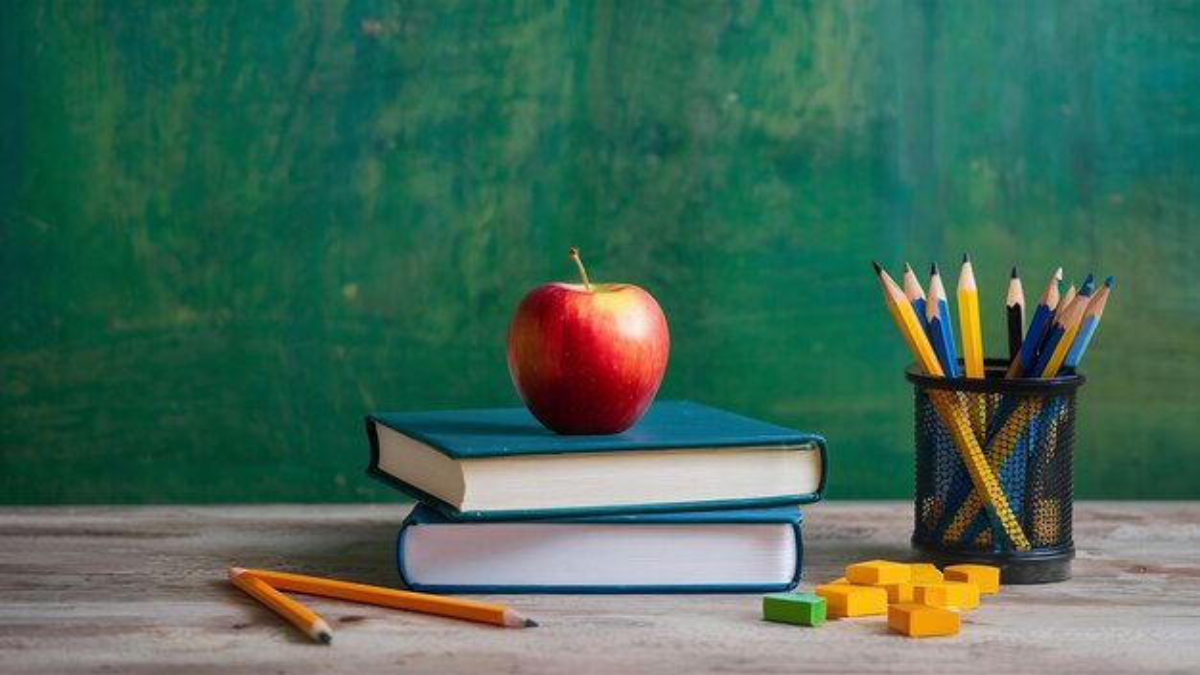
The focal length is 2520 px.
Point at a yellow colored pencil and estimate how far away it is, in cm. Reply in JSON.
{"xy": [397, 597], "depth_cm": 113.0}
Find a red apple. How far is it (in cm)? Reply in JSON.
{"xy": [587, 353], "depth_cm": 119.1}
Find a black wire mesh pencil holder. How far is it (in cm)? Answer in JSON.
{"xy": [1011, 461], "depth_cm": 119.2}
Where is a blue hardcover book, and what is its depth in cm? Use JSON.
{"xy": [593, 463], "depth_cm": 116.2}
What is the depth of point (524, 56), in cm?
143.8
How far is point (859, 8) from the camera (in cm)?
144.2
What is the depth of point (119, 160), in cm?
143.0
